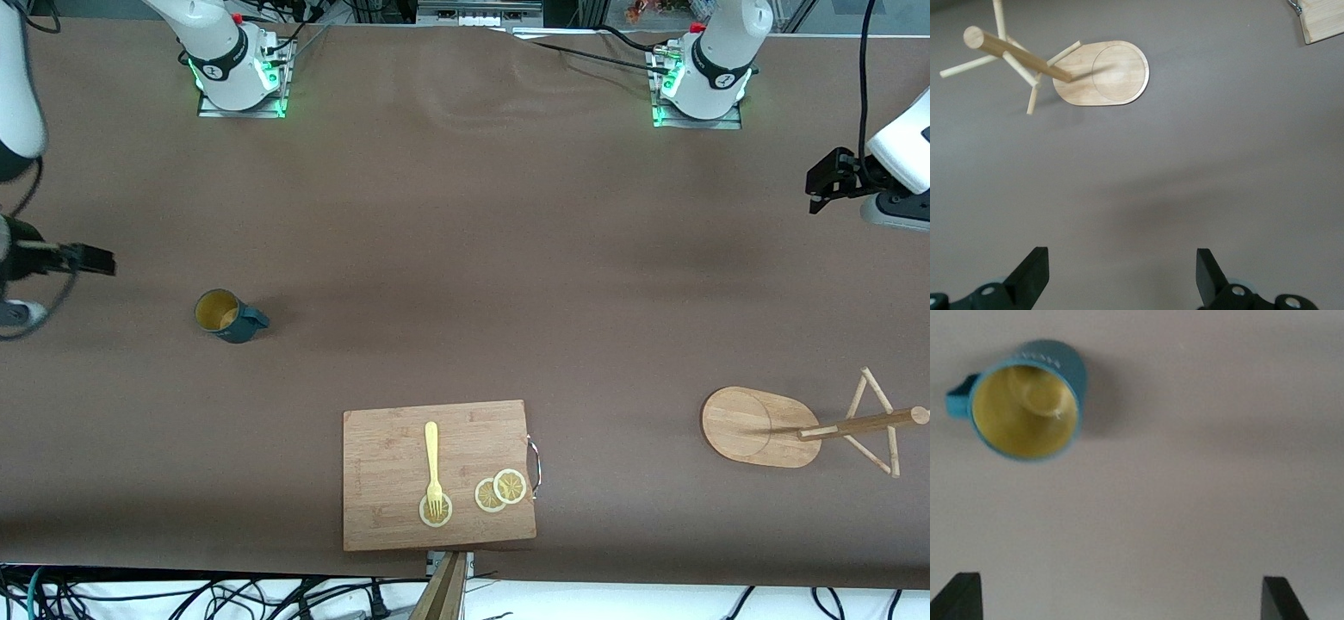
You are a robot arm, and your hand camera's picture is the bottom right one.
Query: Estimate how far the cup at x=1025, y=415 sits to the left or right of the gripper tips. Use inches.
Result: 4.3 inches to the left or so.
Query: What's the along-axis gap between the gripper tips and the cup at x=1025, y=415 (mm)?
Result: 286 millimeters in the pointing direction.
